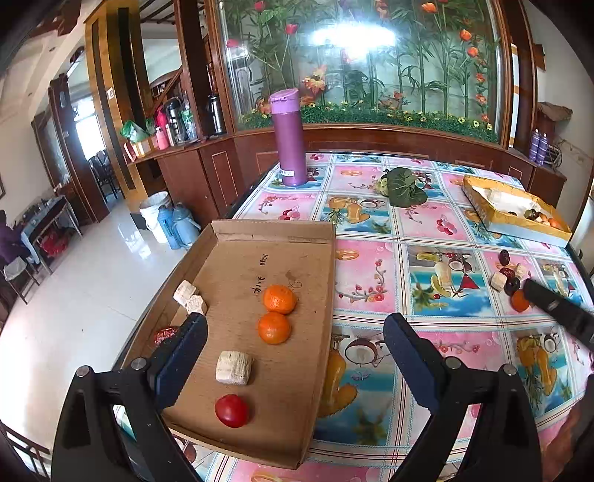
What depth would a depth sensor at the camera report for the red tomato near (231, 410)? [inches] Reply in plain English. About 6.0 inches.
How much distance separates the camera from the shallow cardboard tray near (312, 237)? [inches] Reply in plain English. Around 13.4 inches.
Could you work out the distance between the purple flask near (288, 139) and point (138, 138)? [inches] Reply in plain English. approx 64.7 inches
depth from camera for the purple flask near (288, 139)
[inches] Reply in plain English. Roughly 17.7 inches from the viewpoint.
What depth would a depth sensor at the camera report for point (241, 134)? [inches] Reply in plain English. Depth: 51.2 inches.
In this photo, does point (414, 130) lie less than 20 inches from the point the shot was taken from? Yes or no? no
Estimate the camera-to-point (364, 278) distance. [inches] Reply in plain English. Estimated at 11.3 inches.
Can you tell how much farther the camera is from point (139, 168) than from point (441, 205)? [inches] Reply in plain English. 45.6 inches more distance.
